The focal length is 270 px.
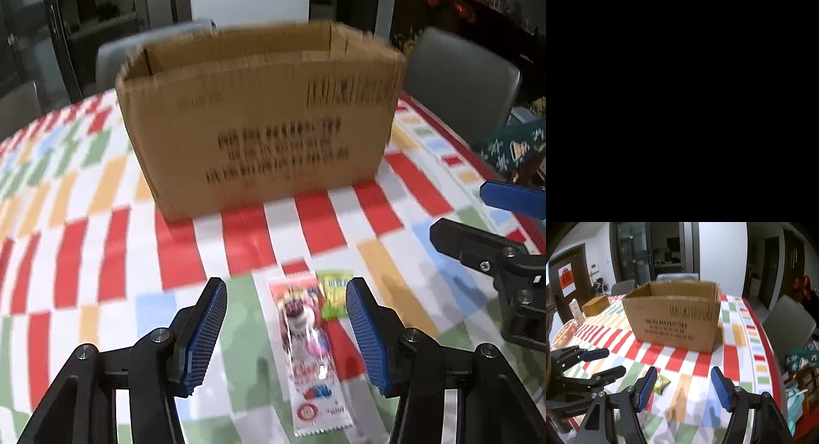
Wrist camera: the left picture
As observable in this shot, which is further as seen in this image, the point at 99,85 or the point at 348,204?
the point at 99,85

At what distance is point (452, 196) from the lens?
28.7 centimetres

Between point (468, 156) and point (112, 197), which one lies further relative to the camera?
point (468, 156)

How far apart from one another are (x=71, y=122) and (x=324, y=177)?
0.568 m

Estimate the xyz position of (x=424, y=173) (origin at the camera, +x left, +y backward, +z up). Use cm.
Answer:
(-19.8, -31.3, 6.2)

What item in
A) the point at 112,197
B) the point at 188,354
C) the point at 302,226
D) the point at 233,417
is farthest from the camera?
the point at 112,197

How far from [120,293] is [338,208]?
23.3 centimetres

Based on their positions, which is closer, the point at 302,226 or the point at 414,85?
the point at 302,226

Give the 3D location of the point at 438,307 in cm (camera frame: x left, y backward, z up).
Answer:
(-14.6, -20.3, -7.8)

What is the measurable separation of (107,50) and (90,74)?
9.754 ft

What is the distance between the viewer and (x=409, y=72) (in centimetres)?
70.3

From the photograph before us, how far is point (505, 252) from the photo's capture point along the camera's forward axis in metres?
0.082

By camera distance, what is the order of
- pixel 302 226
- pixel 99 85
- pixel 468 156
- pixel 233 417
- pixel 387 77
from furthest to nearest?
pixel 99 85 > pixel 468 156 > pixel 302 226 > pixel 387 77 > pixel 233 417

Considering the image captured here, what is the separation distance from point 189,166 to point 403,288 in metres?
0.213

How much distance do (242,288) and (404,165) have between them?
256mm

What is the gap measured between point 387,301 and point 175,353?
0.190 m

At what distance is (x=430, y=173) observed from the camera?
1.025 ft

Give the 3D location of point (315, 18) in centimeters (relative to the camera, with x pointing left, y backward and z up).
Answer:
(-50.3, -270.9, 255.4)

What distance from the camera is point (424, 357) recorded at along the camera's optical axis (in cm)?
6.4

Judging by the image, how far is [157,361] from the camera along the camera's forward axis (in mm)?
67

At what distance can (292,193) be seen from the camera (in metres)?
0.278

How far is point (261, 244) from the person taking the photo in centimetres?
25.3

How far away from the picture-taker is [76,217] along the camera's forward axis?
0.920 ft
